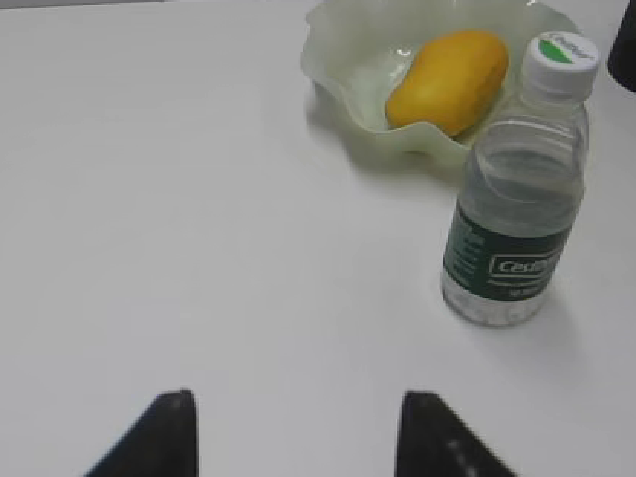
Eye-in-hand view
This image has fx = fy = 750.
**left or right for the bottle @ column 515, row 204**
The lateral correction needed for the bottle @ column 515, row 204 is to the right.

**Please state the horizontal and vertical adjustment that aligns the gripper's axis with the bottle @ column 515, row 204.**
The alignment correction needed for the bottle @ column 515, row 204 in the tool frame is 11.2 centimeters right and 4.0 centimeters down.

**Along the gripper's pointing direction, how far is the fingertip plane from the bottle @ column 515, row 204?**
The bottle @ column 515, row 204 lies ahead of the gripper tips, along the gripper axis, by 24.8 centimeters.

